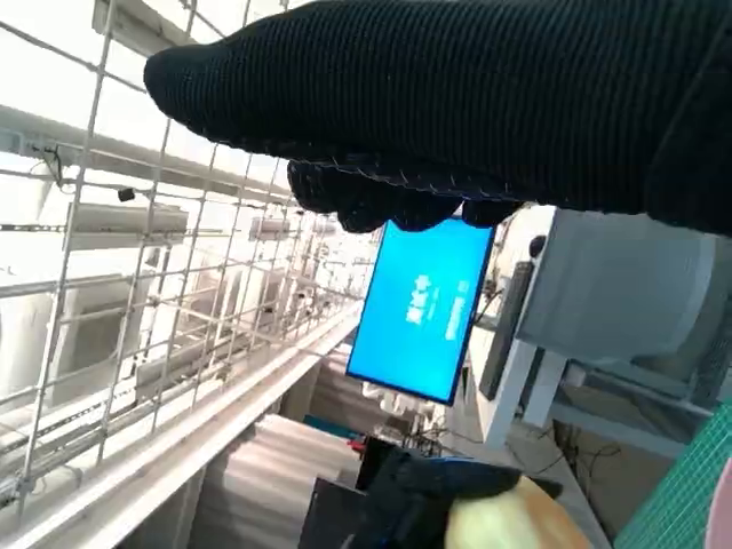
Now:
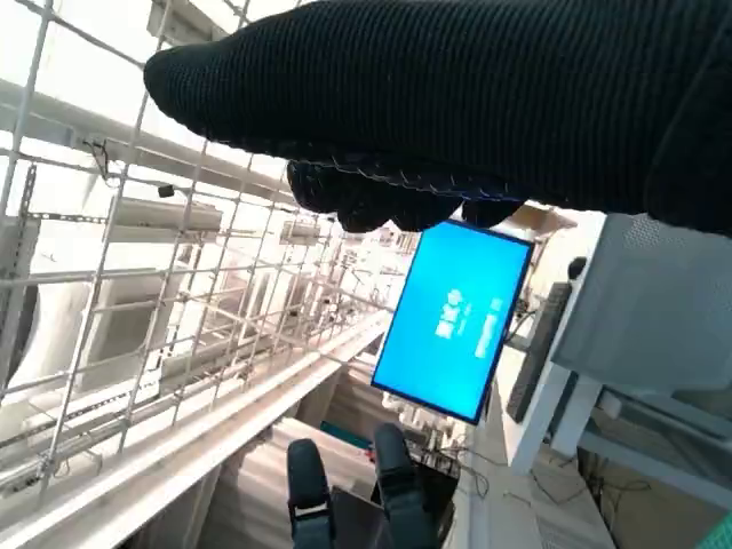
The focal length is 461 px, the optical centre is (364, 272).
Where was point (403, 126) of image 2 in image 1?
on the gripper
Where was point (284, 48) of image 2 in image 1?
on the gripper
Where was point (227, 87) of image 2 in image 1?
on the gripper
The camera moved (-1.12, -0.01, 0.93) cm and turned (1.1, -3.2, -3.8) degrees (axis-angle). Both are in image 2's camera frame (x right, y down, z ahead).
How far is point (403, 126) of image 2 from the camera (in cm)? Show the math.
Match in image 1: it moves with the camera, so can't triangulate
Estimated depth ≈ 6.0 cm
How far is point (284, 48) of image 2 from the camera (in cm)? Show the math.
Match in image 1: it moves with the camera, so can't triangulate
Estimated depth ≈ 6.3 cm
